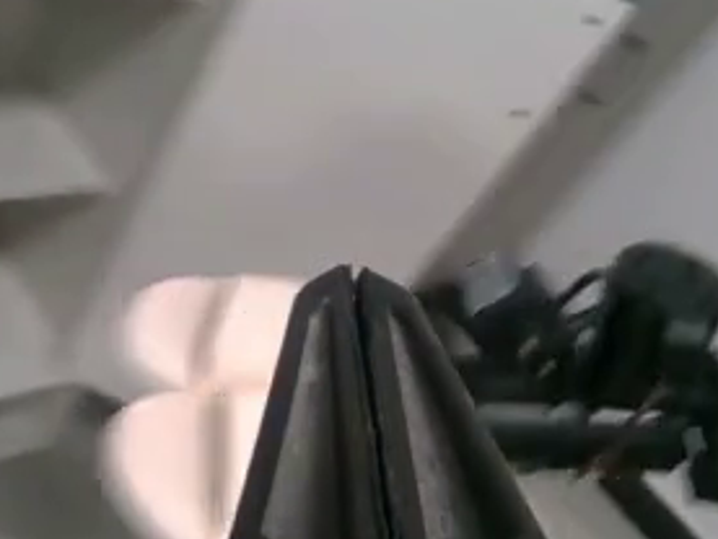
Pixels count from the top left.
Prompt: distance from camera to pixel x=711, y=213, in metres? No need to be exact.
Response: about 1.43 metres

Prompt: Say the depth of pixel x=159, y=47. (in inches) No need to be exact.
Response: about 22 inches

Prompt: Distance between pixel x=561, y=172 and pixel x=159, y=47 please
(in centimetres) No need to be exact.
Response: about 104 centimetres

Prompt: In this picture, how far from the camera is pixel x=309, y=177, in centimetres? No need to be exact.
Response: about 60 centimetres

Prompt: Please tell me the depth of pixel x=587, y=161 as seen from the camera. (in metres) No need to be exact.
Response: about 1.51 metres

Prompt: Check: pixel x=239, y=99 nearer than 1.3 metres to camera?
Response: yes

